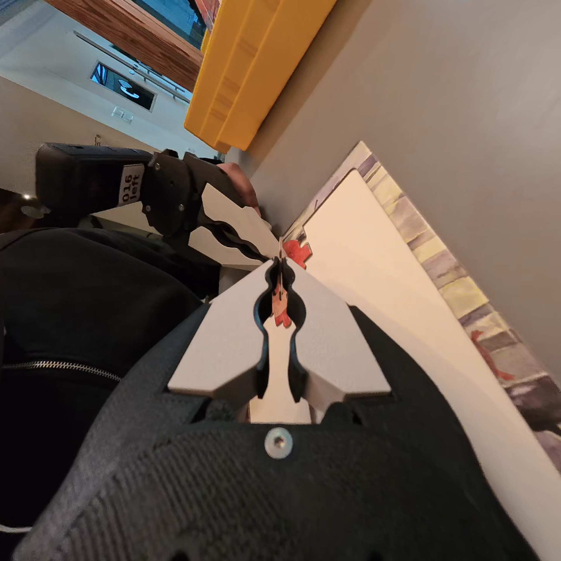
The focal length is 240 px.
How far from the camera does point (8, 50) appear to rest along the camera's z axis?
9.226ft

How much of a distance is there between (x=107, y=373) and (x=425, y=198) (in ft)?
1.05

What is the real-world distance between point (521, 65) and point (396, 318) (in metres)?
0.12

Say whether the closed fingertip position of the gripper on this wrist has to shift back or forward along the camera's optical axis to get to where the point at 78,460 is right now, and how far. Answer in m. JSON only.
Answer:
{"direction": "back", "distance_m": 0.102}

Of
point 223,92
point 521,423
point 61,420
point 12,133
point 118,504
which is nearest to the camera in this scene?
point 118,504

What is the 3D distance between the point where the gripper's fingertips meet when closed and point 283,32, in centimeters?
28.9

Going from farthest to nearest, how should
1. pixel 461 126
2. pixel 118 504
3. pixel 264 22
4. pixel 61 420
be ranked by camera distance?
pixel 264 22 → pixel 61 420 → pixel 461 126 → pixel 118 504

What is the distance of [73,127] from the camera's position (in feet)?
10.04

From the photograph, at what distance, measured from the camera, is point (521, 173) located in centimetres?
9.2

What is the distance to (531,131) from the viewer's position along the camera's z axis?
0.302ft

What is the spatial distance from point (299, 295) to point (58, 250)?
34.9cm

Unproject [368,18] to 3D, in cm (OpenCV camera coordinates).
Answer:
(7.4, -22.0, 19.8)

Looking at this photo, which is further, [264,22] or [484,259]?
[264,22]

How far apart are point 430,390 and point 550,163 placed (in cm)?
9.5

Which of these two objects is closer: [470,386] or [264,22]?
[470,386]

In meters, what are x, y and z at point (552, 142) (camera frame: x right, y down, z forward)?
(0.100, -0.051, 0.086)

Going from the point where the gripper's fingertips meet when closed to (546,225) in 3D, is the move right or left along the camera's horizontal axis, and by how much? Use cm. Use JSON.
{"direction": "right", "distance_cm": 9.4}

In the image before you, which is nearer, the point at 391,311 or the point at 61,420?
the point at 391,311

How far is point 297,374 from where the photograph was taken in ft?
0.24

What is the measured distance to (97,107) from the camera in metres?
3.23

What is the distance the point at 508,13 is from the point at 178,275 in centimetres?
44.6

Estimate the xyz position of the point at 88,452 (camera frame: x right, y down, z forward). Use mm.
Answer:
(-42, 38, 52)

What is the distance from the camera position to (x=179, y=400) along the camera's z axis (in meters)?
0.06

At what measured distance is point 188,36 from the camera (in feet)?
13.68

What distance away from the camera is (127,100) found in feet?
11.90

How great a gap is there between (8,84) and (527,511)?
15.234 ft

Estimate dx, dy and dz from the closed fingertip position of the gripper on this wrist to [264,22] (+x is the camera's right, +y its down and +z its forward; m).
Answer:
(-0.018, -0.267, 0.104)
